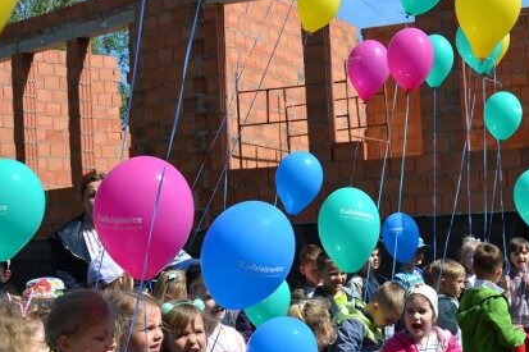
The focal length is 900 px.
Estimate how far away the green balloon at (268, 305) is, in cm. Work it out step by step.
Edges: (247, 319), (289, 287)
True size ≈ 27.5 cm
Size in the image = √((289 - 247)² + (319 - 287)²) = 53 px
Depth = focal length · true size / size in the image = 900 · 27.5 / 53 = 467.0 cm
